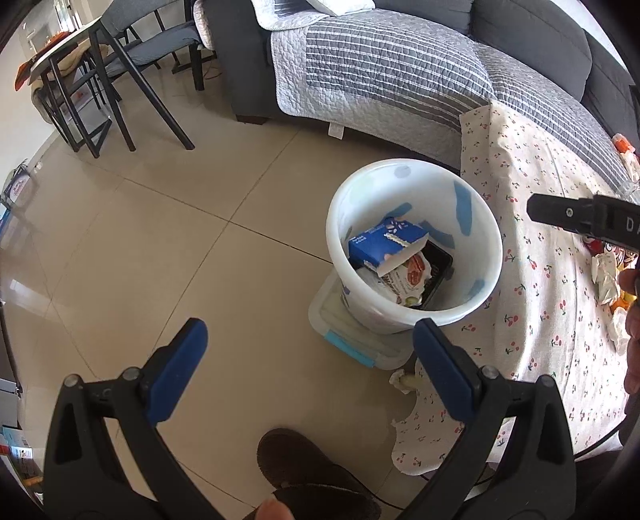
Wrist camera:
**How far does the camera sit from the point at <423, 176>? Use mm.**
265 mm

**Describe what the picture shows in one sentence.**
A two-fingered gripper with blue pads is held over a tiled floor near a white bin containing a blue box and other items, beside a dark sofa with covers on it and a floral cloth, with a table and chair in the background.

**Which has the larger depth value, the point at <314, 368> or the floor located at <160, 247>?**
the floor located at <160, 247>

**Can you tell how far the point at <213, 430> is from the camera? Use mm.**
389 mm

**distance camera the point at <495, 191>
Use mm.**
271 mm

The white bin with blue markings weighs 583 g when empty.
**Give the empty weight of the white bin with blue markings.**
The white bin weighs 583 g when empty.

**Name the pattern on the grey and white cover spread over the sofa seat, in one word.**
Striped

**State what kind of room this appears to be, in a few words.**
A living room

